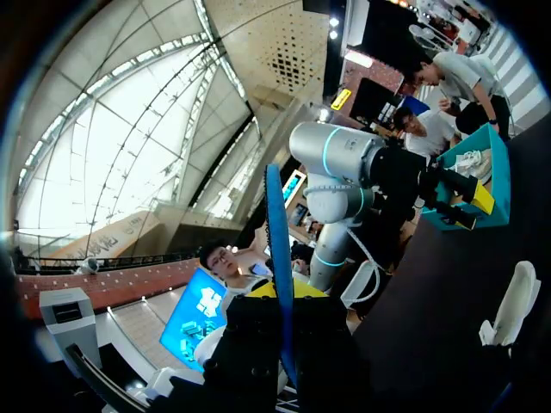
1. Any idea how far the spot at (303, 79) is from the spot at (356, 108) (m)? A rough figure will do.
2.2 meters
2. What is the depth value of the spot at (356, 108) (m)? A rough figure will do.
5.4 meters
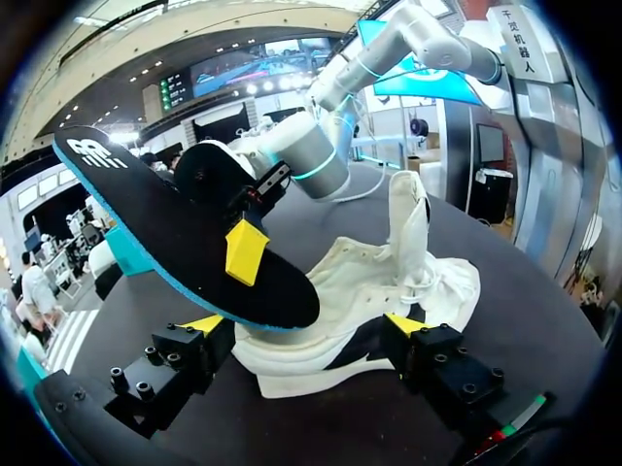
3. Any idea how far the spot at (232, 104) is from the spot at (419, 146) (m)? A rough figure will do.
5.3 meters
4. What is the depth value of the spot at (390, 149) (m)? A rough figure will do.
3.7 meters
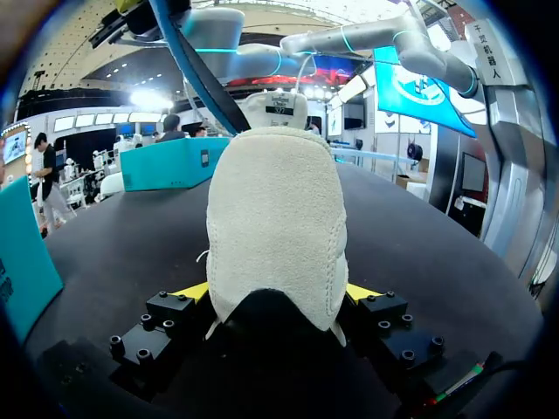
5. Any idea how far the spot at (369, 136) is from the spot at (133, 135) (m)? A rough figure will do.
7.5 meters
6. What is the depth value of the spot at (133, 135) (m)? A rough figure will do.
4.4 meters
